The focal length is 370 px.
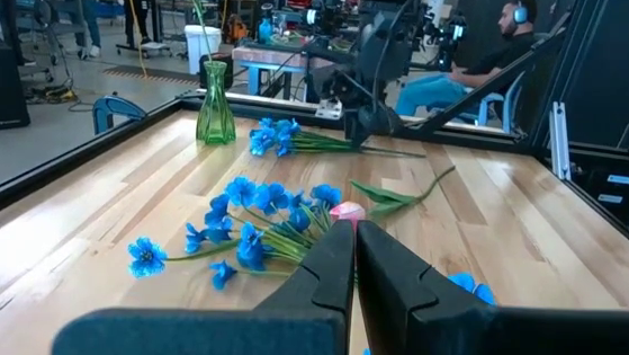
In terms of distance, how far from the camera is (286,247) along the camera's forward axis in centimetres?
34.7

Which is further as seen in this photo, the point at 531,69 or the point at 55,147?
the point at 55,147

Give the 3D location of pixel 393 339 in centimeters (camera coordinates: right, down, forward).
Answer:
(1.5, 3.1, 6.9)

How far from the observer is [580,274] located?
0.38 meters

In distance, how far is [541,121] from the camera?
2.260ft

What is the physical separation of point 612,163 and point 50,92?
4.27 meters

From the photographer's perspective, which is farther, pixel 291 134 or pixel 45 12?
pixel 45 12

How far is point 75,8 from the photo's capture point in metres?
4.48

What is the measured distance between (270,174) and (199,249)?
0.637ft

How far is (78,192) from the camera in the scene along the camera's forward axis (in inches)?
17.33

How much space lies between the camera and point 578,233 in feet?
1.49

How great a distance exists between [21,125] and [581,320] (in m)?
3.75

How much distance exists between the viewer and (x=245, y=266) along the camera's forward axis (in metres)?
0.34

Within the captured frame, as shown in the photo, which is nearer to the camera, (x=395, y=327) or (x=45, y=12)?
(x=395, y=327)

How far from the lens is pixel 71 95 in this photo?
3569mm

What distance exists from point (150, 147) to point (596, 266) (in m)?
0.62

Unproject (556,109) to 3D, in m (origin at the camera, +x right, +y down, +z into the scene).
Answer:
(0.452, -0.126, 0.664)

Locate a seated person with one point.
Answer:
(512, 53)
